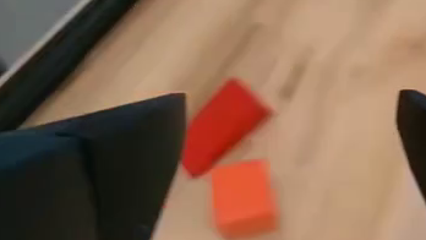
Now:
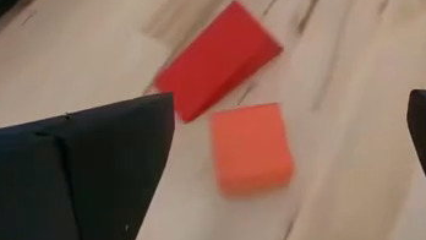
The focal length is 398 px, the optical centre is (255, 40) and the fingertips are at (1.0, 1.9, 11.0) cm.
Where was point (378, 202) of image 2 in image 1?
out of view
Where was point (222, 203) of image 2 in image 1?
out of view
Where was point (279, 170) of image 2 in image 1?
[265, 214]
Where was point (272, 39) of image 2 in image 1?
[265, 106]
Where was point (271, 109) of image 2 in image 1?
[260, 164]
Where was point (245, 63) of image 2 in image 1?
[239, 127]
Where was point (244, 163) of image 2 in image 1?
[237, 209]
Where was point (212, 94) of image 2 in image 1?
[213, 155]
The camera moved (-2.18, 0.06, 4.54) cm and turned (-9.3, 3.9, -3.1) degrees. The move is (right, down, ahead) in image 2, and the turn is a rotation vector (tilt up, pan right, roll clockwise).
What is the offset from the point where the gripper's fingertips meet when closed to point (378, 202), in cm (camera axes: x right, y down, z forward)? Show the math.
Match in image 1: out of view, so can't triangulate
Estimated depth ≈ 17.5 cm
Right of the camera = (x − centre x) × depth / focal length = (378 − 255) × 17.5 / 398 = 5.4 cm
Down from the camera = (y − centre y) × depth / focal length = (202 − 40) × 17.5 / 398 = 7.1 cm
Offset = (right, down, depth) − fingertips = (5.4, 7.1, 17.5) − (1.0, 1.9, 11.0) = (4.4, 5.2, 6.5) cm
Between the fingers? no
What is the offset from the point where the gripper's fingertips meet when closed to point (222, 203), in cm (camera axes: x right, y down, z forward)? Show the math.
Match in image 1: out of view, so can't triangulate
Estimated depth ≈ 17.5 cm
Right of the camera = (x − centre x) × depth / focal length = (222 − 255) × 17.5 / 398 = -1.5 cm
Down from the camera = (y − centre y) × depth / focal length = (203 − 40) × 17.5 / 398 = 7.2 cm
Offset = (right, down, depth) − fingertips = (-1.5, 7.2, 17.5) − (1.0, 1.9, 11.0) = (-2.5, 5.3, 6.5) cm
Between the fingers? no
